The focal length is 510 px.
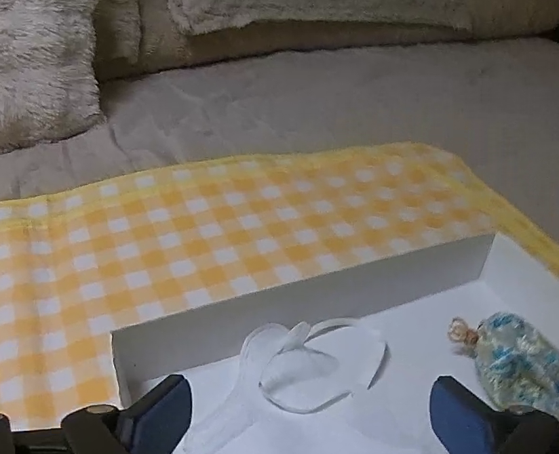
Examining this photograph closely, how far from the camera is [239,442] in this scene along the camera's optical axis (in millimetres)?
279

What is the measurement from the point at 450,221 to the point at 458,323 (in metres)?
0.19

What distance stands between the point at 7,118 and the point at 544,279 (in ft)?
2.00

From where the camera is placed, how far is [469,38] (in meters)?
1.10

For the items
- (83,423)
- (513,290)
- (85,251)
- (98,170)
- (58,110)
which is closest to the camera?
(83,423)

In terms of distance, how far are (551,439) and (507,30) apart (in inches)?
52.07

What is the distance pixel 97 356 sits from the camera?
0.34 meters

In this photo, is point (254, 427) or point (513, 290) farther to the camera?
point (513, 290)

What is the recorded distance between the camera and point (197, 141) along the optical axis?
606 mm

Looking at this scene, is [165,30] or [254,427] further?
[165,30]

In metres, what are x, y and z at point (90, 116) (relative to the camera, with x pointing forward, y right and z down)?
(0.629, -0.251, -0.149)

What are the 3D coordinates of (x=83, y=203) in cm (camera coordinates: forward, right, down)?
(48.3, -19.7, -2.6)

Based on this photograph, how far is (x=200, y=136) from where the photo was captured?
0.62 metres

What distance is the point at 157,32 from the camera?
791mm

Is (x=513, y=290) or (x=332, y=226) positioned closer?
(x=513, y=290)

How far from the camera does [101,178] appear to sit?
0.53 m

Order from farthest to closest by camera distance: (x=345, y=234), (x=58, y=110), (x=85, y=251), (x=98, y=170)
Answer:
(x=58, y=110)
(x=98, y=170)
(x=345, y=234)
(x=85, y=251)

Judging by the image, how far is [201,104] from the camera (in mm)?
714

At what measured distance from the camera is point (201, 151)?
58.5cm

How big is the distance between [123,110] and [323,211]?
363 millimetres

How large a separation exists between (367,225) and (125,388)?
0.924ft

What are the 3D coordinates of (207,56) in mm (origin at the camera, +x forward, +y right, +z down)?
(848, -128, -299)

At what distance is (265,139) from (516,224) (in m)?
0.31
